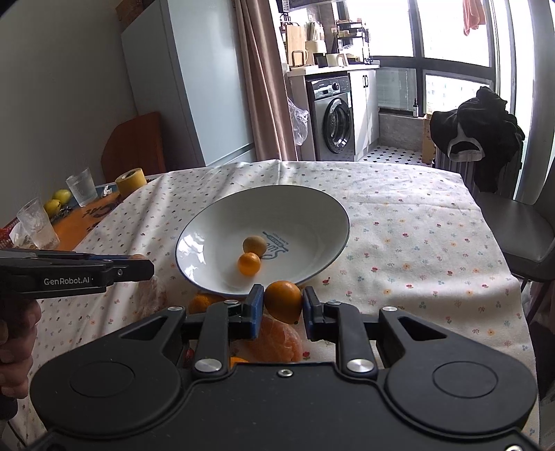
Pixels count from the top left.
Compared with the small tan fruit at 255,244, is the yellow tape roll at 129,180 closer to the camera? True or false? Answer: False.
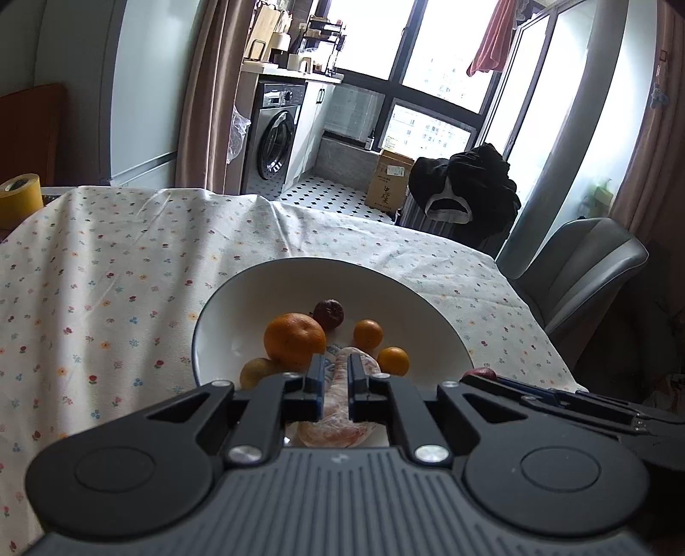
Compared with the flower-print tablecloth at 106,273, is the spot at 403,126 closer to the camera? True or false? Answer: False.
